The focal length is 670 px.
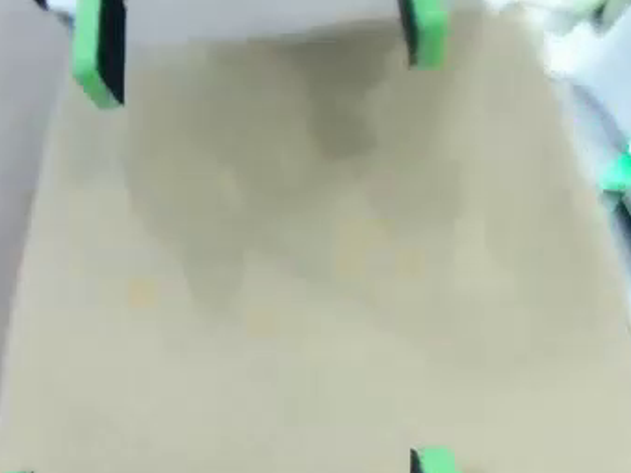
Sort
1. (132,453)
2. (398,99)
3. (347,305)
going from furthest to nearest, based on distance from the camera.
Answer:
(398,99) → (347,305) → (132,453)

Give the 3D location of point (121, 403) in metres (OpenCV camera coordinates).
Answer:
(-0.055, 0.047, 0.182)

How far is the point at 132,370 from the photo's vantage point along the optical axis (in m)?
0.188

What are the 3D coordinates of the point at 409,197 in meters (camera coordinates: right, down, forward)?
(0.030, -0.013, 0.216)

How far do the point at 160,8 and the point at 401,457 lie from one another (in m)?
0.346

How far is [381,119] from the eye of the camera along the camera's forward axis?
230mm

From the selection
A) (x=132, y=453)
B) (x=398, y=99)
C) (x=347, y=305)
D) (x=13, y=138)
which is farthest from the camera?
(x=13, y=138)

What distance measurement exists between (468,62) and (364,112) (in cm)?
4.6

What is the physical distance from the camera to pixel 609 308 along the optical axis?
196 mm

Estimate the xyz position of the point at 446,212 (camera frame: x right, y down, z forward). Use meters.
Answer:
(0.042, -0.008, 0.212)

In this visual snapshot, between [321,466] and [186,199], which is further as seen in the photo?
[186,199]

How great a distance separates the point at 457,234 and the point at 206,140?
0.091m

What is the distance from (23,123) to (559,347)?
11.37 inches

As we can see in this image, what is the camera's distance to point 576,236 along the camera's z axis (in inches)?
8.20

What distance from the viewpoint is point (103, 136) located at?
0.235m

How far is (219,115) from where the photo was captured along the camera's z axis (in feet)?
0.775

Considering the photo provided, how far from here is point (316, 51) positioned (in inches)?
9.68

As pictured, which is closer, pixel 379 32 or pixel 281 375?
pixel 281 375

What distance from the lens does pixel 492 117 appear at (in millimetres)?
229

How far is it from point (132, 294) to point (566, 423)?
135 mm

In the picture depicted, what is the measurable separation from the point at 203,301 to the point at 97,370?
38mm

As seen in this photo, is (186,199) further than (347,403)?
Yes

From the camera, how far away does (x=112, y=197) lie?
22.0 centimetres
